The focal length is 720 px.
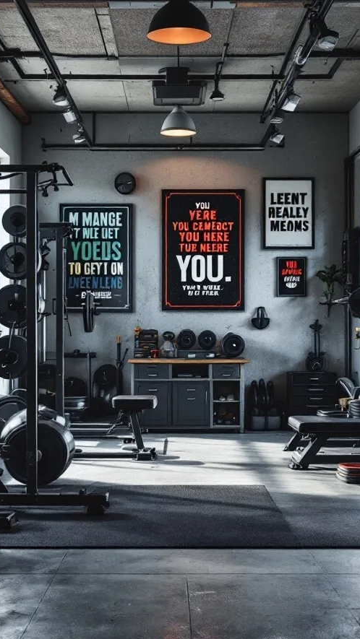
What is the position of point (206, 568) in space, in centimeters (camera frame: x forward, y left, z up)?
(354, -13, -122)

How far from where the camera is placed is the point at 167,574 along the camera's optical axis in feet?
11.3

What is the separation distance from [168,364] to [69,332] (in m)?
1.45

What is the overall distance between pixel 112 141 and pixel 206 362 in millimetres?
3143

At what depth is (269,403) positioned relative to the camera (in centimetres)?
892

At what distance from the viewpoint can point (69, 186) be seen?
9384 mm

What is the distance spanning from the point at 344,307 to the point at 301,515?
5045 mm

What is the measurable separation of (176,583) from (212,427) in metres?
5.37

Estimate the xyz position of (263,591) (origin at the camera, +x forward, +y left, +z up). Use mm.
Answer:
(3190, -368, -1201)

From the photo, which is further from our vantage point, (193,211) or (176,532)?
(193,211)

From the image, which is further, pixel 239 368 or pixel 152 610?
pixel 239 368

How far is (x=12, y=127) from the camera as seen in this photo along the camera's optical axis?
885cm

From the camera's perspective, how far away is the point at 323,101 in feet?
29.0

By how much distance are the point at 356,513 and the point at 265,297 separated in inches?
195

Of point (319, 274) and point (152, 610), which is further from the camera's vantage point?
point (319, 274)

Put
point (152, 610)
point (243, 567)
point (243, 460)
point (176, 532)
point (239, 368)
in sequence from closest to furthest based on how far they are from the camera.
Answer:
point (152, 610)
point (243, 567)
point (176, 532)
point (243, 460)
point (239, 368)

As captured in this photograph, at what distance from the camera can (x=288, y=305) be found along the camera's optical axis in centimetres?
932

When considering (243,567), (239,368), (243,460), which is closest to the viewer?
(243,567)

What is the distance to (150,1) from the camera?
17.7 ft

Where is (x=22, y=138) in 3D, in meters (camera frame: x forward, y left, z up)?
(9.36, 2.05, 2.36)

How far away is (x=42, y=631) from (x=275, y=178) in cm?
745

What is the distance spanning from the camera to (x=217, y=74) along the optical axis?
7634mm

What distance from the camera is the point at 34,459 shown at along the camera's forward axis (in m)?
4.69
